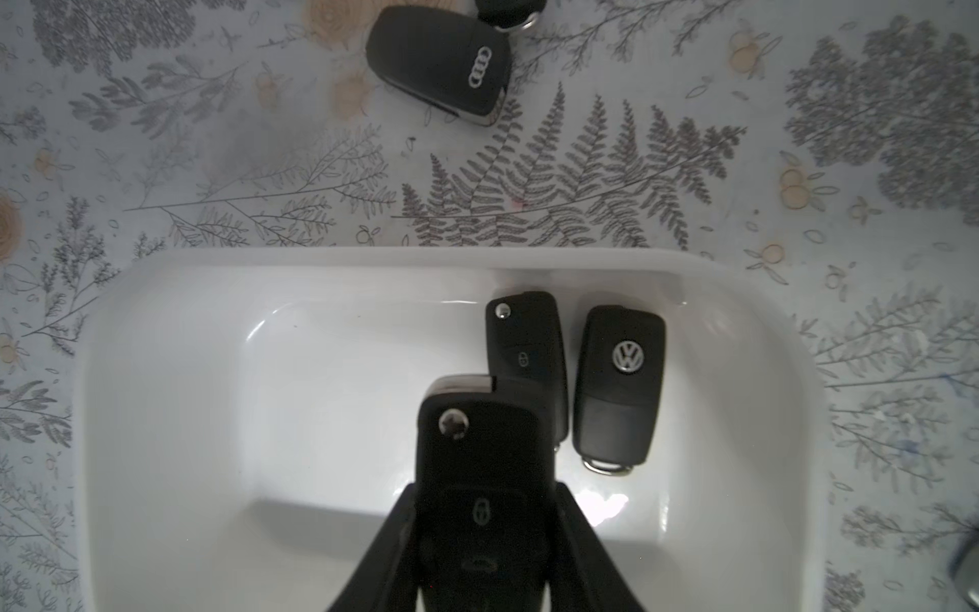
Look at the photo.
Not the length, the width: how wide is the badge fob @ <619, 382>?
Best guess: 1.3 inches.
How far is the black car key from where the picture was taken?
Close to 3.1 inches.
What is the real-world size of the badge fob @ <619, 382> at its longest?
That's around 2.5 inches.
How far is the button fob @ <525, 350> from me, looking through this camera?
Around 5.9 inches.
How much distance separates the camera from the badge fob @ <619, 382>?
5.6 inches or so.
